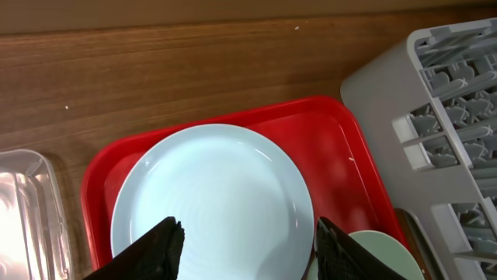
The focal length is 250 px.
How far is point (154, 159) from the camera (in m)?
0.24
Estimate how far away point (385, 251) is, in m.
0.25
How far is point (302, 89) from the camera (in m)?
0.31
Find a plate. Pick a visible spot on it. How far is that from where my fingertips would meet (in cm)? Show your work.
Where the fingertips would meet: at (246, 230), depth ≈ 9.5 cm
Plate: at (216, 178), depth ≈ 25.6 cm
Ahead = object depth - fingertip depth = 25.6 - 9.5 = 16.1 cm
Right of the fingertips ≈ -3.2 cm
Down from the fingertips ≈ 0.4 cm
Straight-line distance = √(ahead² + right² + down²) = √(16.1² + (-3.2)² + 0.4²) = 16.4 cm
